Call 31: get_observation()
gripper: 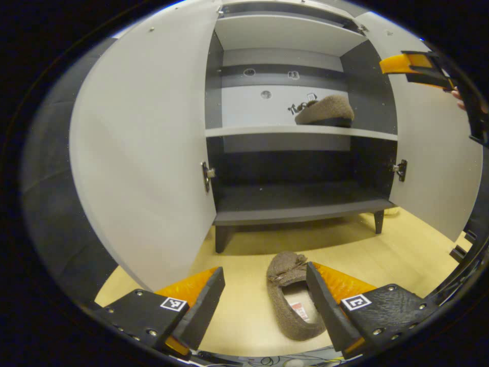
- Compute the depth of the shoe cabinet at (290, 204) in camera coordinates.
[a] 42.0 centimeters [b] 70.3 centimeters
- a
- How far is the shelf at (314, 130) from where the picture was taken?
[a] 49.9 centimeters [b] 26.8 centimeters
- b
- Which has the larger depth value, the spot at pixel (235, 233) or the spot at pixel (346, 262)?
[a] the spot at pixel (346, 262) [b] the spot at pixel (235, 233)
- b
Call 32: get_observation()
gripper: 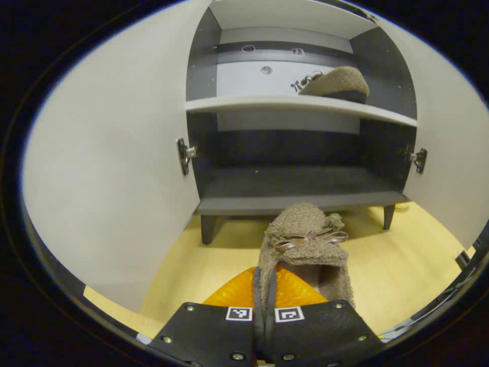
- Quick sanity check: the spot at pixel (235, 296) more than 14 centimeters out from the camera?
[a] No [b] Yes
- a
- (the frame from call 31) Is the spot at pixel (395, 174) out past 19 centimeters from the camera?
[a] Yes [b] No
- a
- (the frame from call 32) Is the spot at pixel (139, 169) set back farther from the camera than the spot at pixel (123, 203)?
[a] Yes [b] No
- a
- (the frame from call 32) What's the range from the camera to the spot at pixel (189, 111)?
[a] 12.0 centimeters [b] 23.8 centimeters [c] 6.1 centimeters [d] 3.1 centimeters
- b
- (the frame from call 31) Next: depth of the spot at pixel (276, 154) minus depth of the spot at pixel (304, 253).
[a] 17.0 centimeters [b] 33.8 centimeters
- a
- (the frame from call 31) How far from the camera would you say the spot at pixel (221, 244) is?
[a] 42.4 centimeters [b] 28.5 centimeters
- a
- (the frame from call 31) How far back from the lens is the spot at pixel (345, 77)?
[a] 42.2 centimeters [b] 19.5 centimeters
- a
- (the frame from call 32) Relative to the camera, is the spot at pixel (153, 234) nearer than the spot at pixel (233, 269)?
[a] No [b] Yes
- b
